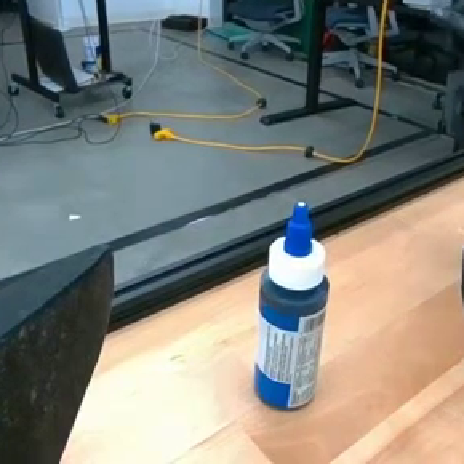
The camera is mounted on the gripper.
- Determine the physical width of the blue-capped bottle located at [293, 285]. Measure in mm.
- 32 mm.
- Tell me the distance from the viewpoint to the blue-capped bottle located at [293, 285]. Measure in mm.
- 244 mm.
